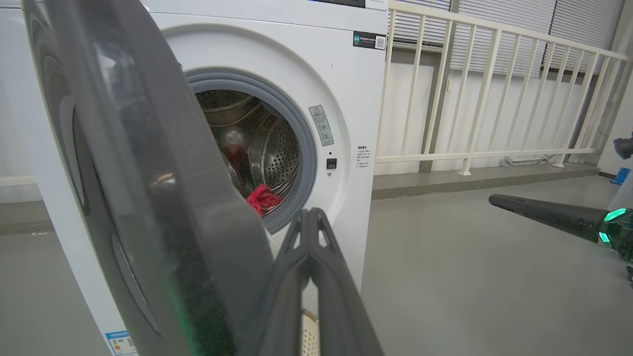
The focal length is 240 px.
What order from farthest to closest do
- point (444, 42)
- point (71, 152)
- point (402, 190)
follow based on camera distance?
point (402, 190) → point (444, 42) → point (71, 152)

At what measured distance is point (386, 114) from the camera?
1.306 meters

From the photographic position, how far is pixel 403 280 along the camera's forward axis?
789 mm

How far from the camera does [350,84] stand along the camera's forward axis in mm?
429

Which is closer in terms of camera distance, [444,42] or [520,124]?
[444,42]

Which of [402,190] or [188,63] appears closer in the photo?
[188,63]

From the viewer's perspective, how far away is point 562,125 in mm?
1609

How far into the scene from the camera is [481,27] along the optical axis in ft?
3.838

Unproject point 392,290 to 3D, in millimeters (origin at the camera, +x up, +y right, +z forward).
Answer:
(-367, 237, 747)

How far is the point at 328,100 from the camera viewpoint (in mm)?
438

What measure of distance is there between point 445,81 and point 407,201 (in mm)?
682

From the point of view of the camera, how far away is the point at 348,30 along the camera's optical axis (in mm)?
401

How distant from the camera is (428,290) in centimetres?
75.1

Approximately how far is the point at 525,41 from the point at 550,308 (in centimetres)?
137.0

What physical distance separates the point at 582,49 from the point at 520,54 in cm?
43.3

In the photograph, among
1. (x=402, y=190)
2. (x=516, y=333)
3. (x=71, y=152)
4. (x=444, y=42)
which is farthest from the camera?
(x=402, y=190)

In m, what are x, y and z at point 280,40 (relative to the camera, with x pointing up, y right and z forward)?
(0.209, -0.057, 0.376)

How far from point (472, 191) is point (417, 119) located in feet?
1.998

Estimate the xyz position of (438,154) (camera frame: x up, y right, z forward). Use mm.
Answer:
(109, 720, 1423)

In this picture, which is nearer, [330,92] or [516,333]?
[330,92]

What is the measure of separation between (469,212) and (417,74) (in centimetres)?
76.2

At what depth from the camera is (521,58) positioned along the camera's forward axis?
1319 millimetres

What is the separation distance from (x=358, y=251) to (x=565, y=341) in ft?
1.955
